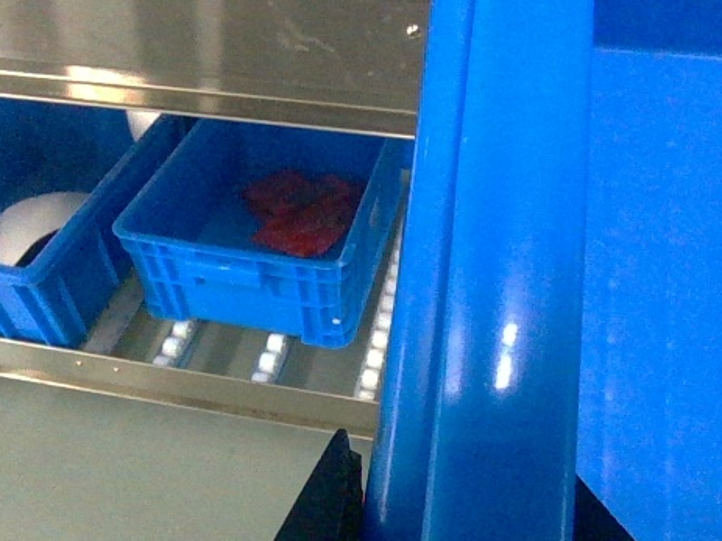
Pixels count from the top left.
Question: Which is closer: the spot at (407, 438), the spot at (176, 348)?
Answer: the spot at (407, 438)

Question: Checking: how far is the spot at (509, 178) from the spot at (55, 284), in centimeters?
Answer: 88.4cm

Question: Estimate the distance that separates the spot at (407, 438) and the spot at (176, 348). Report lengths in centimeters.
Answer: 94.8cm

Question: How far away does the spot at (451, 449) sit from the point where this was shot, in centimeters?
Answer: 6.8cm

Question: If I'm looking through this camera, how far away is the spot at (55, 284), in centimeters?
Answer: 85.1cm

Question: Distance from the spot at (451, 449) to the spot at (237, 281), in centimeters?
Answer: 78.6cm

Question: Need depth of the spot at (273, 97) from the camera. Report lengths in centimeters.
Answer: 42.7cm

